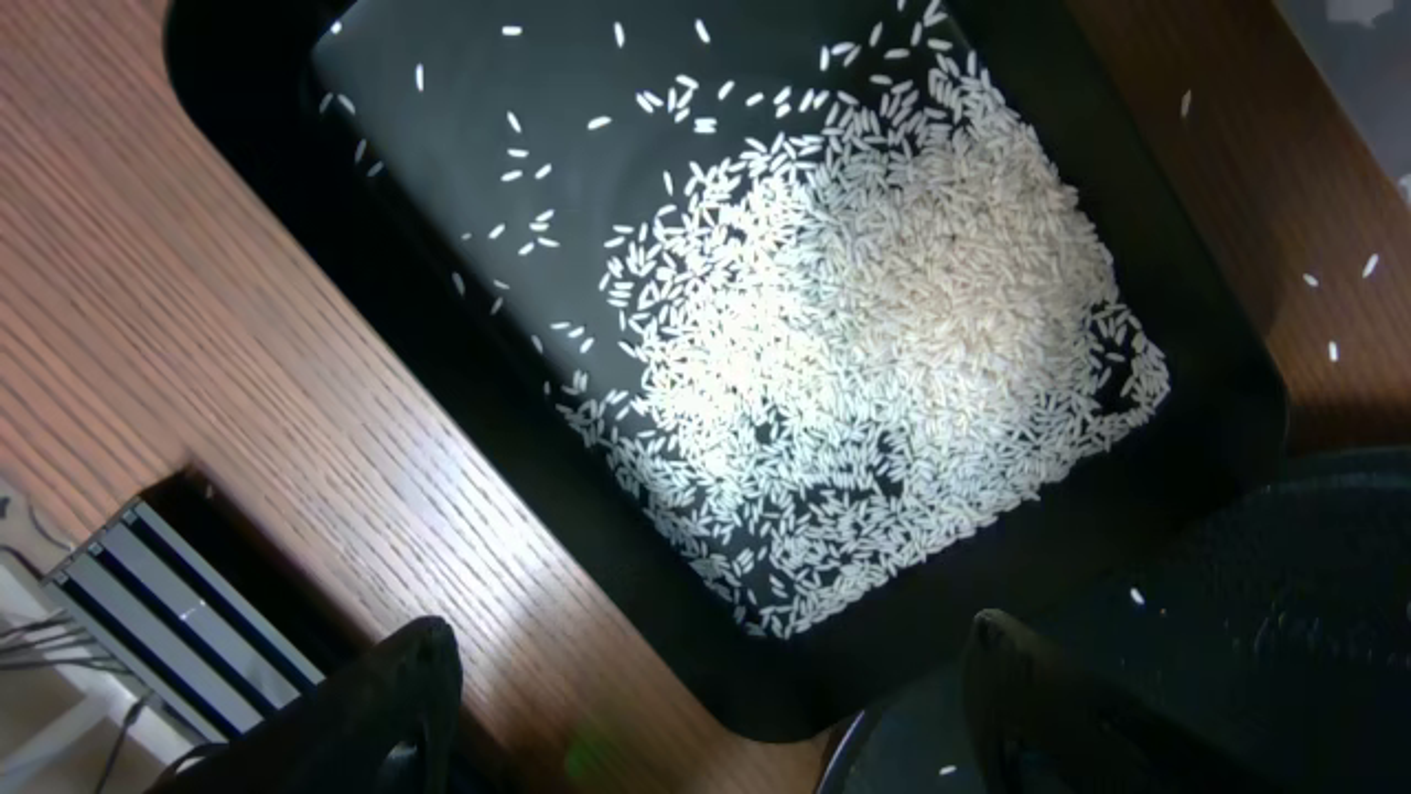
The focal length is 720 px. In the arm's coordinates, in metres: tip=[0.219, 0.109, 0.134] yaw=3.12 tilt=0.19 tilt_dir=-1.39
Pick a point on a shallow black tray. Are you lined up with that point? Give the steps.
Shallow black tray: at (772, 684)
Spot straight below the gripper: (722, 384)
Error right in the picture ≈ 0.019 m
Error up in the picture ≈ -0.104 m
Picture right, in the arm's axes = (cos(yaw), sin(yaw)) = (cos(3.12), sin(3.12)) = (-1.000, 0.022)
Picture up, in the arm's axes = (-sin(yaw), cos(yaw)) = (-0.022, -1.000)
Move = error right * picture right + error up * picture up = 0.019 * (-1.000, 0.022) + (-0.104) * (-0.022, -1.000) = (-0.017, 0.104) m
New position = tip + move = (0.219, 0.109) + (-0.017, 0.104) = (0.202, 0.213) m
Length of the move = sqrt((-0.017)^2 + 0.104^2) = 0.105 m
Lined up (within 0.02 m)? 0.105 >= 0.02, so no
